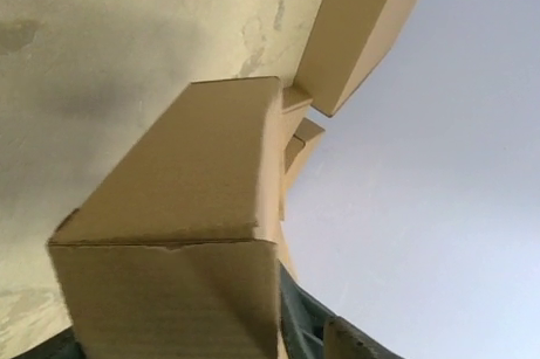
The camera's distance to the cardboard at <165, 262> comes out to 0.103 m.
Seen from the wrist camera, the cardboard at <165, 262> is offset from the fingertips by 0.008 m to the left.
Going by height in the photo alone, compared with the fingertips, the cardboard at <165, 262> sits higher.
